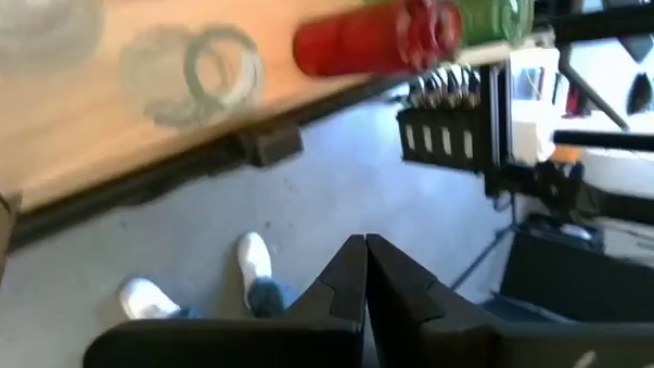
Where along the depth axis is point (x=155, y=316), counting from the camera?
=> 1.05 m
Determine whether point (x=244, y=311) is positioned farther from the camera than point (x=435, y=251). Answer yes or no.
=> no
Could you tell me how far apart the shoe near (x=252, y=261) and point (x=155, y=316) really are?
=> 0.34 m
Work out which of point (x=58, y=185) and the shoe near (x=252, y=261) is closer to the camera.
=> point (x=58, y=185)
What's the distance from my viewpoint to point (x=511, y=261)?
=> 2.79 m
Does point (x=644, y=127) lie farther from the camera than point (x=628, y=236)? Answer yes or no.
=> no
